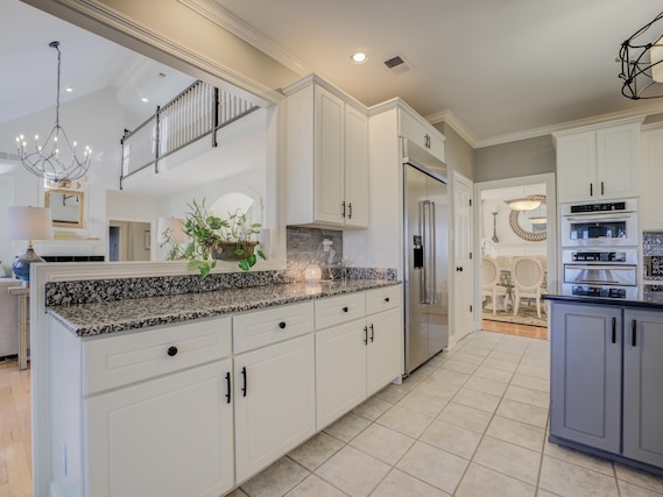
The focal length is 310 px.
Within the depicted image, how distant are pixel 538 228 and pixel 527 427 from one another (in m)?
6.46

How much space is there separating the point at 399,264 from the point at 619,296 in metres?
1.40

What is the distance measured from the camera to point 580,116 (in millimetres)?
3767

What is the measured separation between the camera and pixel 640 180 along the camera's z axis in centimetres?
317

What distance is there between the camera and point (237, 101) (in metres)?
3.50

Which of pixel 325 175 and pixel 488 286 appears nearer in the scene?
pixel 325 175

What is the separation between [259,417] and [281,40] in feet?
8.25

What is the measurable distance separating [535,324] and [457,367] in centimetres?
255

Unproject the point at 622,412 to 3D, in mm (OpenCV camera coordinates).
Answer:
(1506, 850, 1602)

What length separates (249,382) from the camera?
54.5 inches

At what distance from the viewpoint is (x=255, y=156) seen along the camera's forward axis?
413 cm

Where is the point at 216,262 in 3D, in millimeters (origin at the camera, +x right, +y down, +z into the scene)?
(-729, 89, 1919)

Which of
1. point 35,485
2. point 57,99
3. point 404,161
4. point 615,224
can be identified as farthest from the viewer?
point 57,99

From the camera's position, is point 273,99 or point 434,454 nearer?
point 434,454

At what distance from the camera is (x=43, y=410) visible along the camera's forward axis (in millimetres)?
1373

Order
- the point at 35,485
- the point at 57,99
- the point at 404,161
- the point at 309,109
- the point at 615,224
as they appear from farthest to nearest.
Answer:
the point at 57,99
the point at 615,224
the point at 404,161
the point at 309,109
the point at 35,485

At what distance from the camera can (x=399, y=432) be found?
6.40ft

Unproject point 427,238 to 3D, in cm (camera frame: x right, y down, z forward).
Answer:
(91, -10, 292)

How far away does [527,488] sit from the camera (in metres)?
1.49

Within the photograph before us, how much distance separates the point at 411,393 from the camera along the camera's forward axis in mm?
2478

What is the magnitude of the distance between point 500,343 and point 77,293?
416 centimetres

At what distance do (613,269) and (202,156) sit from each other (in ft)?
16.4

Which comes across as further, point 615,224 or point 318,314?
point 615,224
